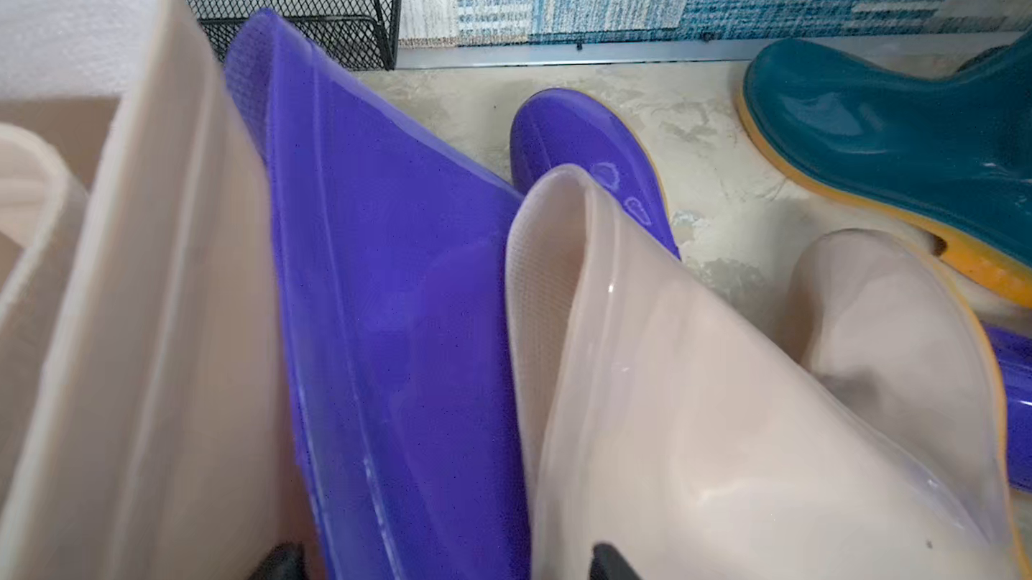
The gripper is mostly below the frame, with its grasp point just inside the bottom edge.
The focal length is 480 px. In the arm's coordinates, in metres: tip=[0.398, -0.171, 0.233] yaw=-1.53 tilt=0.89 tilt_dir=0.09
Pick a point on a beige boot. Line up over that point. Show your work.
Beige boot: at (800, 502)
Going straight down, the gripper lands at: (469, 541)
Gap right in the picture ≈ 0.112 m
Gap up in the picture ≈ 0.014 m
Picture right, in the arm's axes = (cos(yaw), sin(yaw)) = (cos(-1.53), sin(-1.53)) = (0.041, -0.999)
Picture up, in the arm's axes = (-sin(yaw), cos(yaw)) = (0.999, 0.041)
Move = gap right * picture right + gap up * picture up = 0.112 * (0.041, -0.999) + 0.014 * (0.999, 0.041) = (0.019, -0.111) m
New position = tip + move = (0.398, -0.171) + (0.019, -0.111) = (0.417, -0.282) m
Length of the move = sqrt(0.019^2 + (-0.111)^2) = 0.113 m
Lined up before moving (within 0.02 m)? 0.113 >= 0.02, so no
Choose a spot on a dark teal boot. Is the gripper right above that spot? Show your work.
Dark teal boot: at (1012, 155)
Going straight down, the gripper lands at: (469, 541)
Gap right in the picture ≈ 0.312 m
Gap up in the picture ≈ 0.187 m
Picture right, in the arm's axes = (cos(yaw), sin(yaw)) = (cos(-1.53), sin(-1.53)) = (0.041, -0.999)
Picture up, in the arm's axes = (-sin(yaw), cos(yaw)) = (0.999, 0.041)
Move = gap right * picture right + gap up * picture up = 0.312 * (0.041, -0.999) + 0.187 * (0.999, 0.041) = (0.200, -0.304) m
New position = tip + move = (0.398, -0.171) + (0.200, -0.304) = (0.598, -0.475) m
Length of the move = sqrt(0.200^2 + (-0.304)^2) = 0.364 m
Lined up (within 0.02 m)? 0.364 >= 0.02, so no
